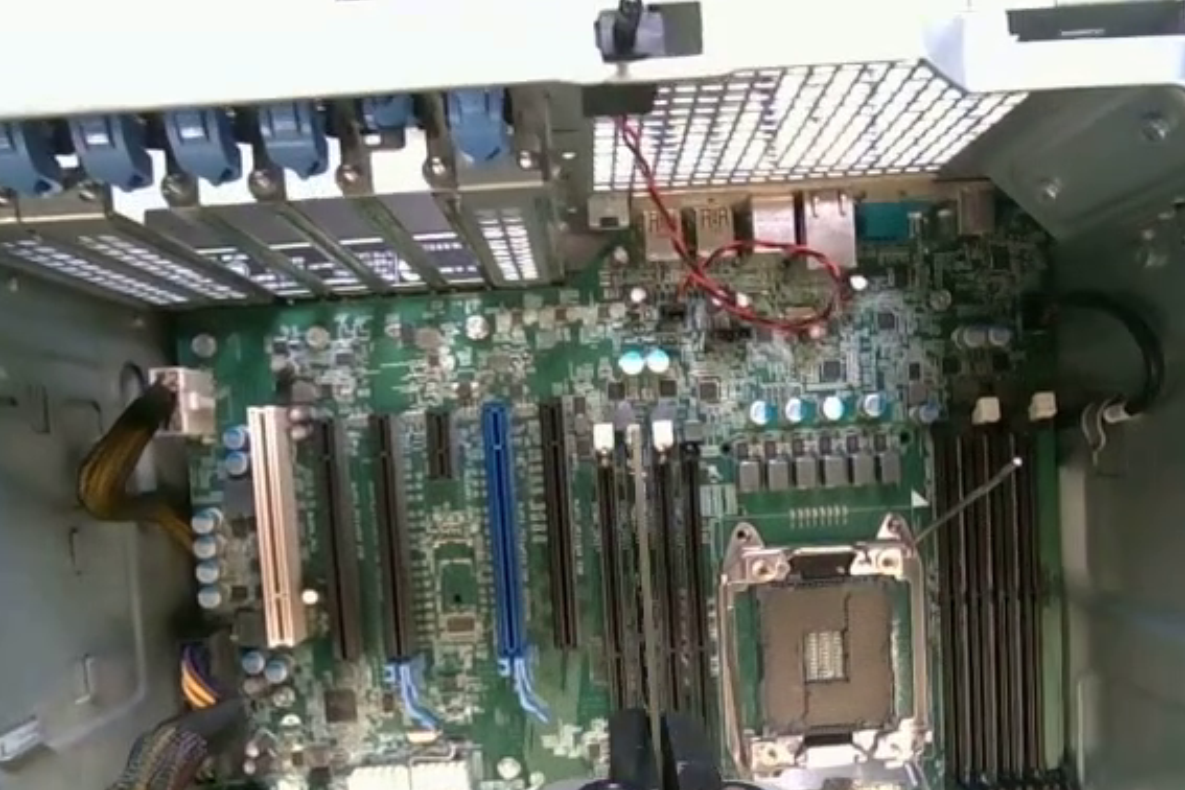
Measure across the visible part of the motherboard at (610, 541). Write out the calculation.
True size ≈ 31.9 cm
Endpoints: (198, 555), (1056, 527)
Size in pixels = √((1056 - 198)² + (555 - 527)²) = 858 px
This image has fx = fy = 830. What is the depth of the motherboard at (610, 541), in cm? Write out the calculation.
Distance = focal length × true size / size in pixels = 830 × 31.9 / 858 = 30.9 cm
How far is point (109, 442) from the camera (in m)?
0.23
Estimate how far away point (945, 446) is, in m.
0.30
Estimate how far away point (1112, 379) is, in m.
0.27
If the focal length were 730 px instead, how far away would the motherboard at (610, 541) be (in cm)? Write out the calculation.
Distance = focal length × true size / size in pixels = 730 × 31.9 / 858 = 27.1 cm
